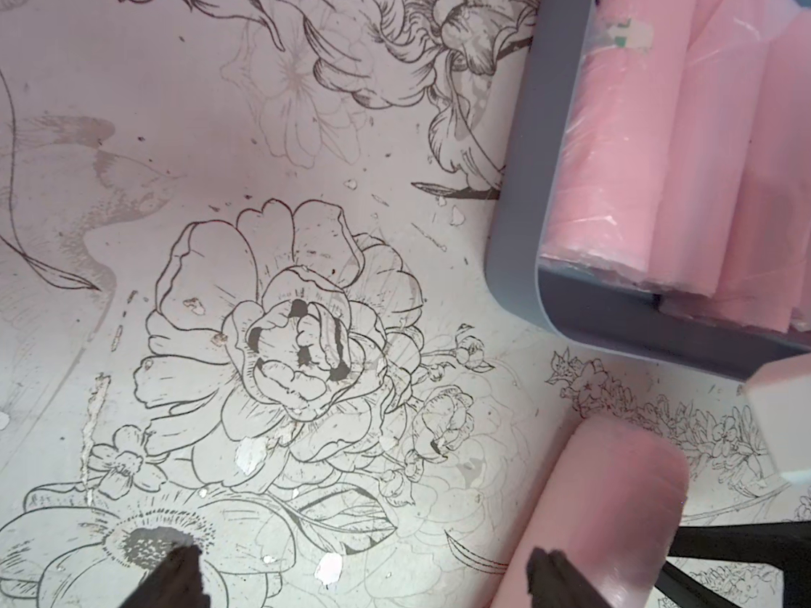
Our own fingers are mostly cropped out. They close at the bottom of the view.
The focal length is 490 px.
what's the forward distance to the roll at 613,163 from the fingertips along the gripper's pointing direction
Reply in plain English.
Around 113 mm to go.

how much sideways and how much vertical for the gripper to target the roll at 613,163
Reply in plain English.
Approximately 86 mm to the right and 51 mm up.

